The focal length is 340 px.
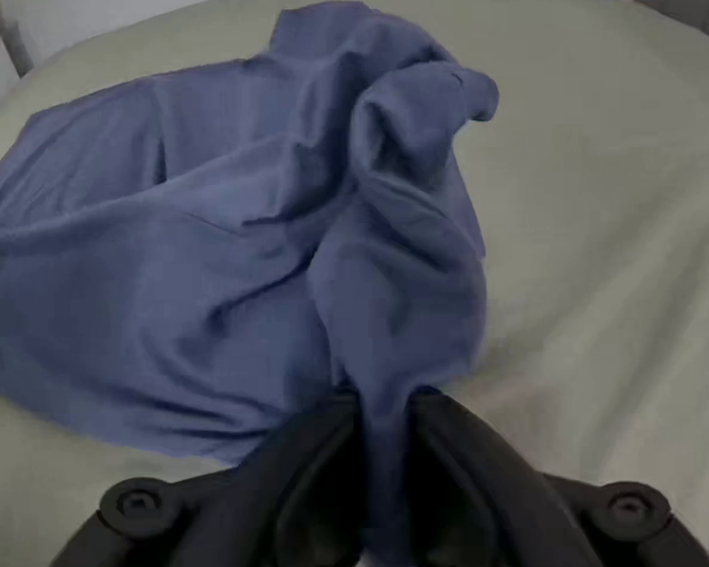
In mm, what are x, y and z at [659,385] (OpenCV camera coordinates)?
(138, 56, 111)

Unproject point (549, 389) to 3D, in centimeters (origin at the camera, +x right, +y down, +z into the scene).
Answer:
(7.9, 4.8, 12.3)

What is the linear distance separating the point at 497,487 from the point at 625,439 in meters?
0.105

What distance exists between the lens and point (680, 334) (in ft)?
0.387

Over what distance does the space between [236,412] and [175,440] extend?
0.114 feet

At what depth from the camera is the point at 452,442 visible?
71mm

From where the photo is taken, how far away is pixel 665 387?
110mm

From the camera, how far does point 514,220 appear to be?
0.164 metres

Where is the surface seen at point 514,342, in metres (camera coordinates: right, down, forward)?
(0.068, 0.028, 0.136)

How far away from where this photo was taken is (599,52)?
0.851 ft

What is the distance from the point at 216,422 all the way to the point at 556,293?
16.3cm

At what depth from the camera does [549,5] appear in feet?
1.214

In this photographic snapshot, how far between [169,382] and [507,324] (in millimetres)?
154

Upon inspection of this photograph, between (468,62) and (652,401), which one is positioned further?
(468,62)

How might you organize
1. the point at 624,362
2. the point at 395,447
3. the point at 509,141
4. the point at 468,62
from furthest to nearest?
the point at 468,62
the point at 509,141
the point at 624,362
the point at 395,447

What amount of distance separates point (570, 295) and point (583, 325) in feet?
0.053

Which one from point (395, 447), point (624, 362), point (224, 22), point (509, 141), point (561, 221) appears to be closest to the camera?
point (395, 447)

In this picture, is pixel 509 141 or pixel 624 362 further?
pixel 509 141

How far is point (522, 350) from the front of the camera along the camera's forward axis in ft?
0.438

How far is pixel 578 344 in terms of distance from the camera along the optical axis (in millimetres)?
129

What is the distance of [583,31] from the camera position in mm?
297

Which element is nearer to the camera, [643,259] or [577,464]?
[577,464]

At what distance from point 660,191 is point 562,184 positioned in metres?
0.081
